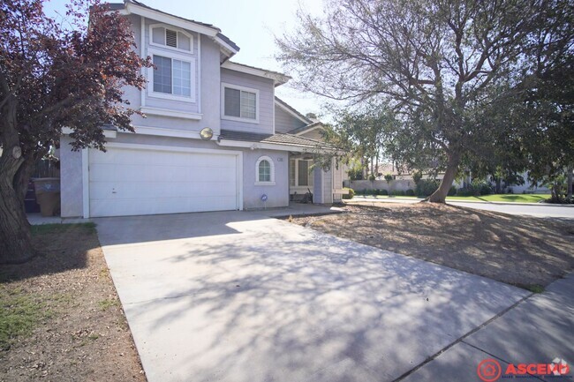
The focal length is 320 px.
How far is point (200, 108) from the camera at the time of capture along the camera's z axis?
1217 centimetres

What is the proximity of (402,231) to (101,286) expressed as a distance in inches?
301

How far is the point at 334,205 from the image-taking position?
16.9 metres

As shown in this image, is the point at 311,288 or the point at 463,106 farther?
the point at 463,106

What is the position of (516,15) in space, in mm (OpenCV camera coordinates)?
(6708, -5144, 9453)

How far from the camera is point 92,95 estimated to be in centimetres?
592

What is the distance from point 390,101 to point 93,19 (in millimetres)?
9863

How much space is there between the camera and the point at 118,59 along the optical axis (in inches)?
244

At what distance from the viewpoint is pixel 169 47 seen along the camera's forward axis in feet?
38.1

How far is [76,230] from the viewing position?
826 centimetres

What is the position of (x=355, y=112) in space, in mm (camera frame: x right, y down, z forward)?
(2409, -2766, 11367)

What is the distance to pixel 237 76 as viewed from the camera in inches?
567

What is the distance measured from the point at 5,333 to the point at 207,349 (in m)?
2.00

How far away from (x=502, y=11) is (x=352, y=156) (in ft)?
21.1

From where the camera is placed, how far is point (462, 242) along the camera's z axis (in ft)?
27.0

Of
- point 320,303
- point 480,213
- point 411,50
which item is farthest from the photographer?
point 480,213

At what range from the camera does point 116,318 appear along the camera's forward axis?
11.8 feet

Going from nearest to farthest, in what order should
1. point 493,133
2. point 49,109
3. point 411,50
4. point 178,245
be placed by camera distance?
point 49,109, point 178,245, point 493,133, point 411,50

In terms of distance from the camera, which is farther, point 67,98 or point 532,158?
point 532,158

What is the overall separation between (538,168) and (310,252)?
37.1ft

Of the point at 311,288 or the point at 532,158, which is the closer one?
the point at 311,288

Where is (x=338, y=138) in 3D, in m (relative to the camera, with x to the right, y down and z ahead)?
(1.97, -2.02, 12.29)

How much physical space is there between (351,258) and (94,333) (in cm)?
451
